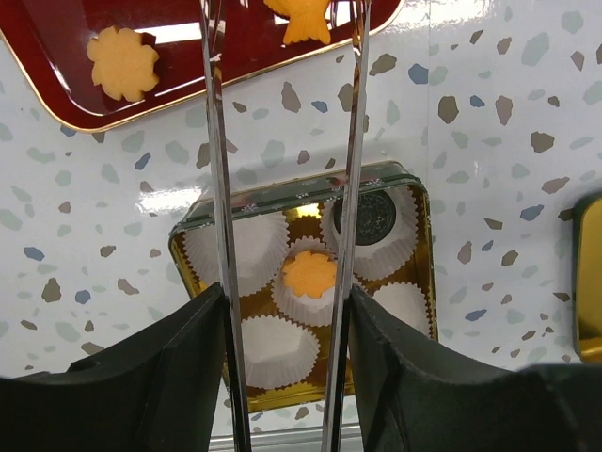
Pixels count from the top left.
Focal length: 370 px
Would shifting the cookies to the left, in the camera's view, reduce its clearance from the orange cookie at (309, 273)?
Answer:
No.
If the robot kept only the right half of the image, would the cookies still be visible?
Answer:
No.
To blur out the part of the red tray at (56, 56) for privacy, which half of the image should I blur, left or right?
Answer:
Left.
